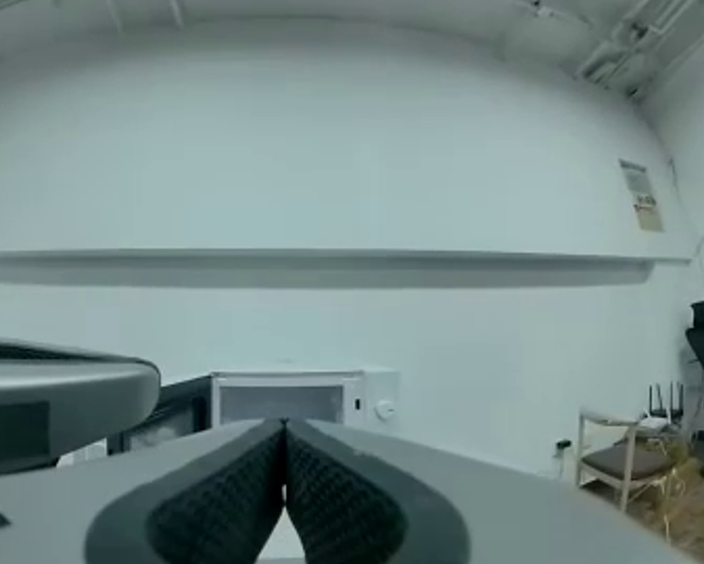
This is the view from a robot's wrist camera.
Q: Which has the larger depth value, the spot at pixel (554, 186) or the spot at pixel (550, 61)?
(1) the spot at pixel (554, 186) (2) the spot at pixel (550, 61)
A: (2)
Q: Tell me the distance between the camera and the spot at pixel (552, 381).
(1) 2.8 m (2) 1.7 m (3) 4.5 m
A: (2)
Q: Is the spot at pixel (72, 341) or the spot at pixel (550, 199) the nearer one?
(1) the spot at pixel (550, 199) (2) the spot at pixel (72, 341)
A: (2)
